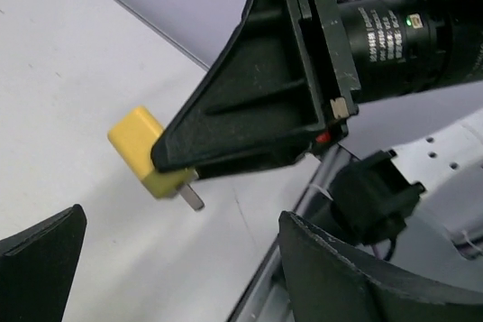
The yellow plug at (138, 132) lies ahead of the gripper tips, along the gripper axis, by 0.047 m.
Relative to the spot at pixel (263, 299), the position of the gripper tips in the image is higher.
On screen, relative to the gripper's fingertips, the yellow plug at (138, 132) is higher.
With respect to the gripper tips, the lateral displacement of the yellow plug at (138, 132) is 0.023 m to the left.
